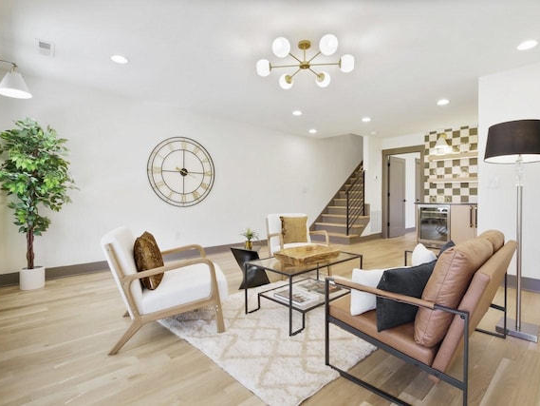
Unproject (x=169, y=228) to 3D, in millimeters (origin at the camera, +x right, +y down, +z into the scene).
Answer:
(-1718, 438, 4845)

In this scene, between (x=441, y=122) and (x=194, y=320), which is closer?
(x=194, y=320)

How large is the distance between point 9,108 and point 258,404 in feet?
14.3

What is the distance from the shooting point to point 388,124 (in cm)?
570

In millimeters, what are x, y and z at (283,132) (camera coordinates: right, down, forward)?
(316, -1650, 6588)

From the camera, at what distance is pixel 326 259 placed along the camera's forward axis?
2.83 metres

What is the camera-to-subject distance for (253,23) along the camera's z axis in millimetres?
2423

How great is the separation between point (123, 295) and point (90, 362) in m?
0.46

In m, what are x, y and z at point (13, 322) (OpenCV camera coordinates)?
(-2.25, 1.05, 2.52)

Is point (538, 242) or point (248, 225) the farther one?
point (248, 225)

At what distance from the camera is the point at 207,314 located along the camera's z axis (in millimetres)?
2613

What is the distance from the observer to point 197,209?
519 cm

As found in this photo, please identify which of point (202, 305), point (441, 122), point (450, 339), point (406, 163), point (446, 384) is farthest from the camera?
point (406, 163)

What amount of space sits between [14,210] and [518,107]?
6.08m

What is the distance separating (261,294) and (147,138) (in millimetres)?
3331

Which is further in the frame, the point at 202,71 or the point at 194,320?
the point at 202,71

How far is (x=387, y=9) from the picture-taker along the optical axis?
7.21ft

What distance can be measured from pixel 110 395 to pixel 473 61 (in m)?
4.32

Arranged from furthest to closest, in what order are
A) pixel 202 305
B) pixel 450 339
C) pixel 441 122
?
pixel 441 122, pixel 202 305, pixel 450 339

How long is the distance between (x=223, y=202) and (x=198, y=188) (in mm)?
591

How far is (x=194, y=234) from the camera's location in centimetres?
513

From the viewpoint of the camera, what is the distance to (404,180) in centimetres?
810

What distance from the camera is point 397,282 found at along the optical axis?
1.41 metres
